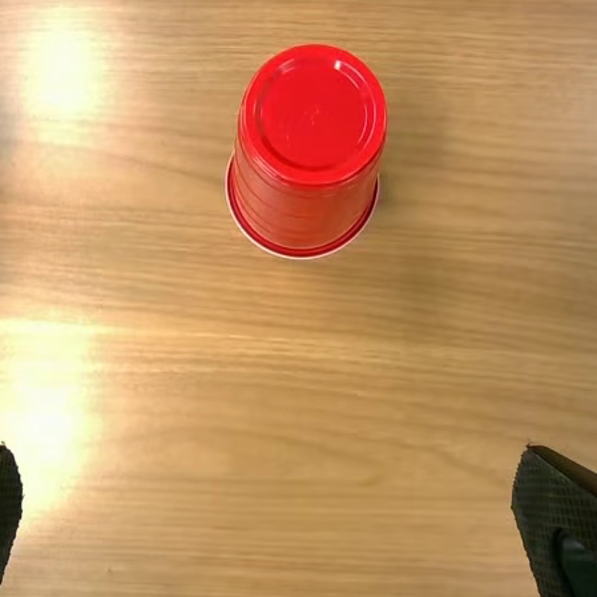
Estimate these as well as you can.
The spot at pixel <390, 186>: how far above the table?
0.0 centimetres
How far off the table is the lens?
32.8 centimetres
